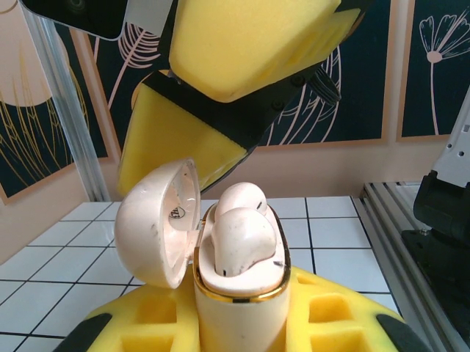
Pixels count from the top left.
> If the wrist camera were rolled a half turn about its viewing axis before the shot, which side of the whitish-beige earbud at pixel <244, 235> would the hinged lid appear on, right or left?
Right
> Poking the hinged lid so it moves toward the image's vertical centre line: right or left side?
Left
